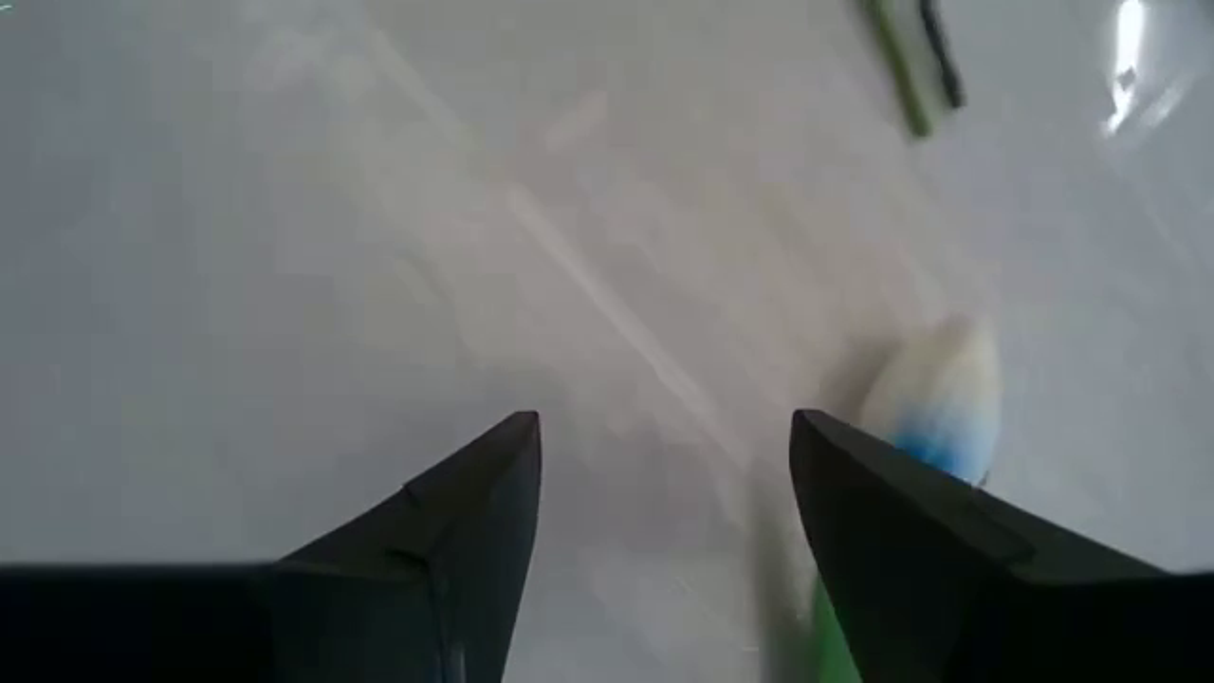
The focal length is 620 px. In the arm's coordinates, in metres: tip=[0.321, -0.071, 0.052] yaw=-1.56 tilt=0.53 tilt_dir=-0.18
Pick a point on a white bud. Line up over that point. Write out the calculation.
White bud: at (934, 406)
Spot straight below the gripper: (617, 439)
Error right in the picture ≈ 0.092 m
Error up in the picture ≈ 0.009 m
Picture right, in the arm's axes = (cos(yaw), sin(yaw)) = (cos(-1.56), sin(-1.56)) = (0.011, -1.000)
Picture up, in the arm's axes = (-sin(yaw), cos(yaw)) = (1.000, 0.011)
Move = error right · picture right + error up · picture up = 0.092 · (0.011, -1.000) + 0.009 · (1.000, 0.011) = (0.010, -0.092) m
Goal = tip + move = (0.321, -0.071) + (0.010, -0.092) = (0.331, -0.163) m
Distance to move = √(0.010² + (-0.092)²) = 0.093 m
Lined up before the move (within 0.02 m)? 0.093 ≥ 0.02, so no
